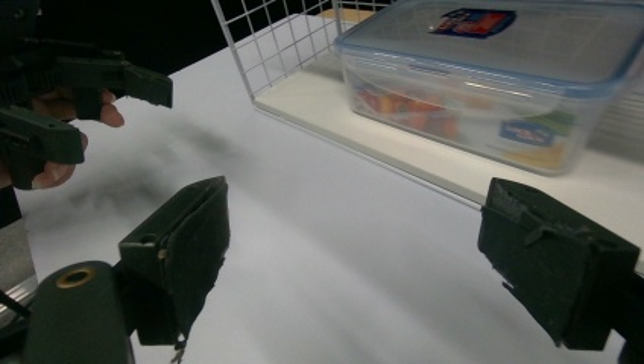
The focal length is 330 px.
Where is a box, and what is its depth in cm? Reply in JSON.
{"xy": [495, 76], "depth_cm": 19.4}
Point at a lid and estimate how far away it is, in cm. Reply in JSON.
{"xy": [559, 43], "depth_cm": 20.3}
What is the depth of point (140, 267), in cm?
6.3
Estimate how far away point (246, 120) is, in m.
0.368
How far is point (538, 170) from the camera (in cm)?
21.8
